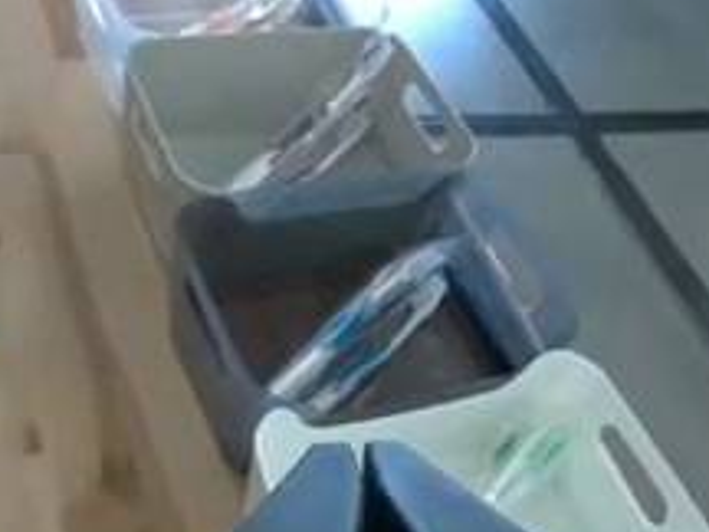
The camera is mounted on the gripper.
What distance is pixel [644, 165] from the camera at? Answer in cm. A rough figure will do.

Roughly 236cm from the viewpoint.

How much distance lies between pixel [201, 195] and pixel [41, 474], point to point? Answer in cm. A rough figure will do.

Around 17cm.

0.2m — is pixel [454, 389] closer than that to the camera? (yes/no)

No.

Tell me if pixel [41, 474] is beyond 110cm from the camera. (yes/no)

No.

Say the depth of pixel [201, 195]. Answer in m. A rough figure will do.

It's about 0.57m away.

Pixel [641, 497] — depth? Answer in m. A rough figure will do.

Somewhere near 0.66m.

